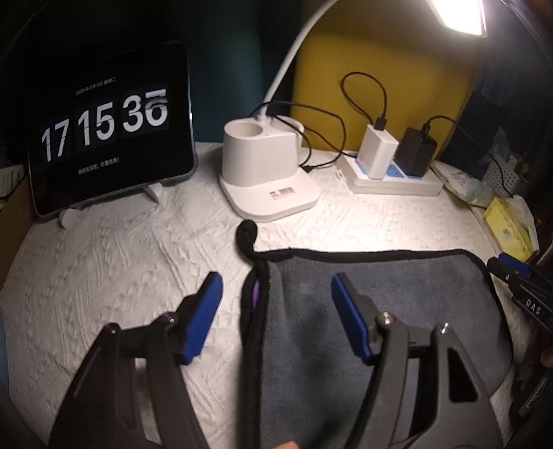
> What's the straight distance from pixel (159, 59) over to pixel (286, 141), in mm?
~188mm
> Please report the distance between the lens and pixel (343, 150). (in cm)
29.2cm, roughly.
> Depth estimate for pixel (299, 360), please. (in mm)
Depth: 113mm.
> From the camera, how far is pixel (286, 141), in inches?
8.3in, roughly.
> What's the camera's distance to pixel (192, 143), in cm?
I'd estimate 21.9cm.
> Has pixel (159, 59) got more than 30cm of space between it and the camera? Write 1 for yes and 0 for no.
0
